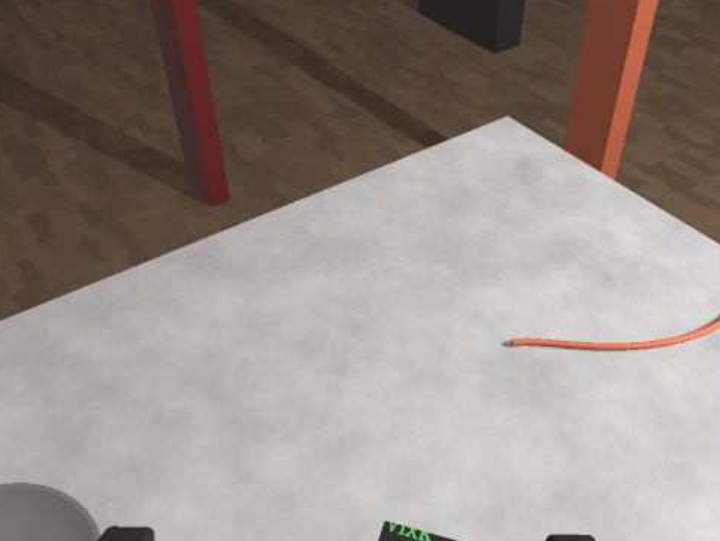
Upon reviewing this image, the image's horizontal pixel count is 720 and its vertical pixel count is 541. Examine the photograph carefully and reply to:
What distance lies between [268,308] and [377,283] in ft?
0.32

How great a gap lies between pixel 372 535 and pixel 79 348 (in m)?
0.29

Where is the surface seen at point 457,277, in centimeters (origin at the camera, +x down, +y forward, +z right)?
(0.6, 67.3, 8.7)

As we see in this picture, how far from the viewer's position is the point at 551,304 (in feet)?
2.12

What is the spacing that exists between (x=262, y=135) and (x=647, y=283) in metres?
1.95

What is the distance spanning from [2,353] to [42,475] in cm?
13.6

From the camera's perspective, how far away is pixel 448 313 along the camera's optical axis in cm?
64.0

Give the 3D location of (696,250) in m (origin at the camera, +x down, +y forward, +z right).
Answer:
(-0.018, 0.693, 0.305)

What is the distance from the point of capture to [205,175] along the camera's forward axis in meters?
2.10

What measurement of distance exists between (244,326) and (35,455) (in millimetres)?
186

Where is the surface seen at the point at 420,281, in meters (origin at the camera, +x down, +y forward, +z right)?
(0.010, 0.670, 0.053)

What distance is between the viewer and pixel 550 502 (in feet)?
1.65

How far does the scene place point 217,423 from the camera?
1.833ft

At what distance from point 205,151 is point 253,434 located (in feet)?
5.27

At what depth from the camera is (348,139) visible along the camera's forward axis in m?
2.43

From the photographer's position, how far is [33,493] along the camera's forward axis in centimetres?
48.0

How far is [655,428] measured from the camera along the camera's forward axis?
1.794 feet

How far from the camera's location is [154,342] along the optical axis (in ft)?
2.04
